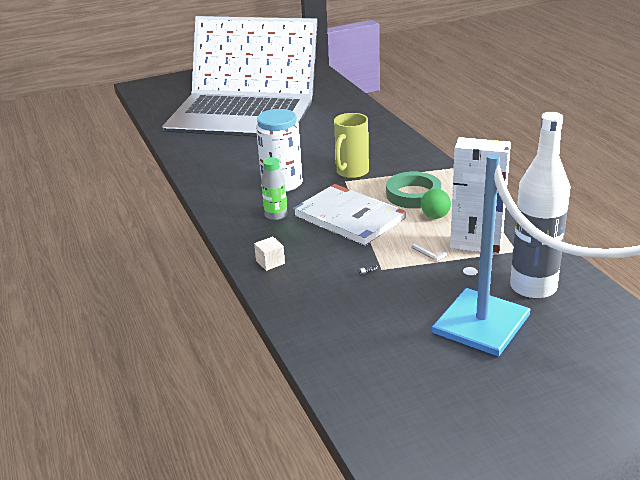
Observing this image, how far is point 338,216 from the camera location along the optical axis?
153.3cm

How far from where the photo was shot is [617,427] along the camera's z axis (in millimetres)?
1072

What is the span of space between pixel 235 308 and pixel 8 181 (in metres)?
1.448

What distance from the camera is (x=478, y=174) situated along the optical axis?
135.9 centimetres

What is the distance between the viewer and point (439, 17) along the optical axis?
5044 millimetres

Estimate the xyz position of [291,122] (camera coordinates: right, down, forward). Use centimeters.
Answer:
(-5.6, -22.9, 158.9)

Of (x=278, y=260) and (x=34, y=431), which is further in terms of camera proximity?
(x=34, y=431)

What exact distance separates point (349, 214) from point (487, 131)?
233.0 centimetres

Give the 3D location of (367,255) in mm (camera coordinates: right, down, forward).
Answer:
(84, 27, 1447)

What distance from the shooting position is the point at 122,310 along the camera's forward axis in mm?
2690

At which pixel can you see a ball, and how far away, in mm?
(435, 203), 1504 mm

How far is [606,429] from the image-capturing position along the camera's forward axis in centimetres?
107.0

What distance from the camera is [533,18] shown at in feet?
16.581

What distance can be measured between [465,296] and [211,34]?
3.669ft

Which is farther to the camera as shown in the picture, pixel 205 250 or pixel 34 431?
pixel 205 250

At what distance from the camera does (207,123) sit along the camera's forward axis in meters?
1.939

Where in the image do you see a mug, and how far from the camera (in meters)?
(351, 145), 1.659 meters

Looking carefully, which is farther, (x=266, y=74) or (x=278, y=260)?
(x=266, y=74)

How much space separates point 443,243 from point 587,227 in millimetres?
1694
